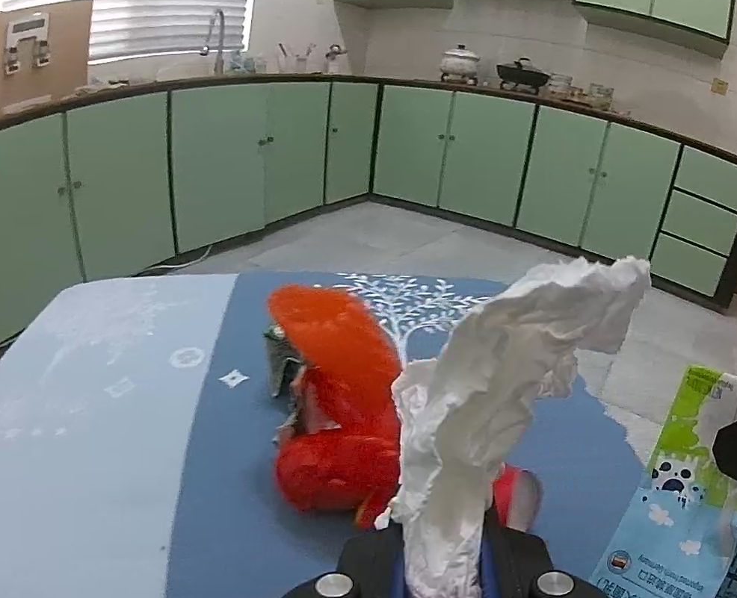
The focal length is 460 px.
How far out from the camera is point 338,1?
259.2 cm

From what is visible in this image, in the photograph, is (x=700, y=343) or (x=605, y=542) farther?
(x=700, y=343)

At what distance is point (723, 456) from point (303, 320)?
0.612ft

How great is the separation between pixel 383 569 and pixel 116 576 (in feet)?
0.69

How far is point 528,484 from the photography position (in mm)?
194

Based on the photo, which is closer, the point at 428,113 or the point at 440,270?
the point at 440,270

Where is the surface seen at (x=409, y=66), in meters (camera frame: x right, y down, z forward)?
(0.216, -1.619, 2.856)

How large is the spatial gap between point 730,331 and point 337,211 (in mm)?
2131

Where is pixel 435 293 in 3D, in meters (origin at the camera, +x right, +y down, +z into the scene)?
(0.074, -0.006, 0.507)

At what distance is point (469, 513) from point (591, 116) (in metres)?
2.25

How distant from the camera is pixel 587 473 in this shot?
0.28 metres

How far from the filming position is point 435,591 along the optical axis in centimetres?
7.4

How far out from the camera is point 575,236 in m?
2.12

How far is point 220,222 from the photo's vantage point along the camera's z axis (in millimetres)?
1919

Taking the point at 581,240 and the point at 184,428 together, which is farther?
the point at 581,240

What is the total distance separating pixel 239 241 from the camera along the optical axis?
6.860 feet

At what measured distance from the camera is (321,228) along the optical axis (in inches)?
90.76

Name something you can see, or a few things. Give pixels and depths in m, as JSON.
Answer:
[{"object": "blue table", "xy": [67, 506], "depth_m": 0.230}, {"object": "carton", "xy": [688, 506], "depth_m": 0.113}, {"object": "crumpled white paper towel", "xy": [502, 393], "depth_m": 0.088}]
